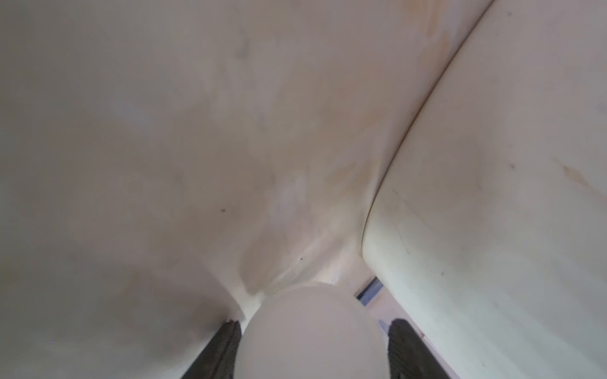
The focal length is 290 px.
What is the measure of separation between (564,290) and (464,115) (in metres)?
0.052

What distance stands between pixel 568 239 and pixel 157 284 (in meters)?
0.102

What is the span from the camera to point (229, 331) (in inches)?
3.54

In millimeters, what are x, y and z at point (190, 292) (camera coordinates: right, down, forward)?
(-29, 25, 77)

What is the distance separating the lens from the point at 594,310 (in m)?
0.072

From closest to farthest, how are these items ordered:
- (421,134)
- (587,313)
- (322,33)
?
1. (322,33)
2. (587,313)
3. (421,134)

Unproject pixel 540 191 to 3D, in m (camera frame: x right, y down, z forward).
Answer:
(0.064, 0.000, 0.076)

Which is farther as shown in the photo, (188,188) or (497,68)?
(497,68)

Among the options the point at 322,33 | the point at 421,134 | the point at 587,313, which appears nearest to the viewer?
the point at 322,33

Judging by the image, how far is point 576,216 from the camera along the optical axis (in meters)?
0.072

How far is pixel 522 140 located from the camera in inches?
3.09

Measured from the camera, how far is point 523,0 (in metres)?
0.081

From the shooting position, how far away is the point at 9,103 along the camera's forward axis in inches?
1.22

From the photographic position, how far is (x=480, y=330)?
9.9 centimetres

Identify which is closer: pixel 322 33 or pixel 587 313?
pixel 322 33

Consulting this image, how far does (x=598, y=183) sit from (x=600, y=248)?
15 mm

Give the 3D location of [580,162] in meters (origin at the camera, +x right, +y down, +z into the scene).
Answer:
(0.070, -0.006, 0.071)

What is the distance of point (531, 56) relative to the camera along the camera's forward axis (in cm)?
7.8

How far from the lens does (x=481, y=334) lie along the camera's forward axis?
0.099 m

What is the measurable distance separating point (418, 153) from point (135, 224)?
86mm

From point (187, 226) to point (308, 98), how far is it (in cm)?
3.5

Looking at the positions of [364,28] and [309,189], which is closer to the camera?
[364,28]
